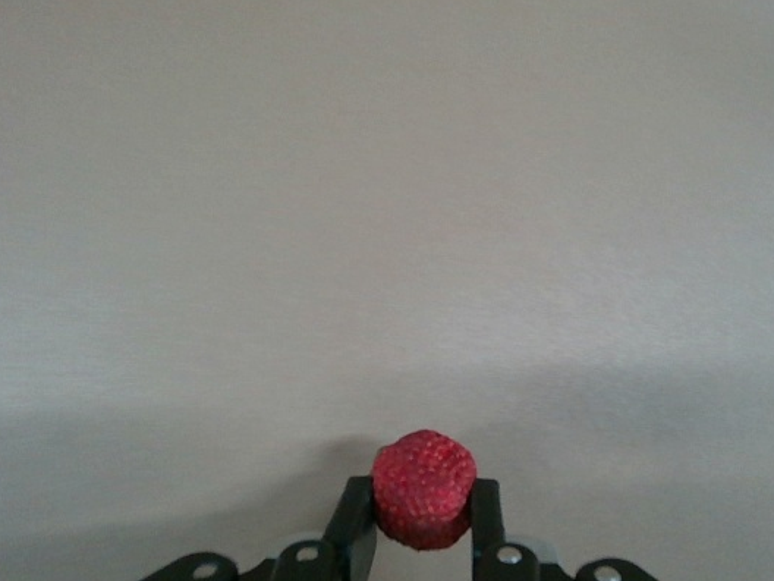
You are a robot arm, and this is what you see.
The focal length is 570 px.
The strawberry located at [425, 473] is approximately 2.5 cm in width.
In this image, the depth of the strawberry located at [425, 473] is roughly 14.6 cm.
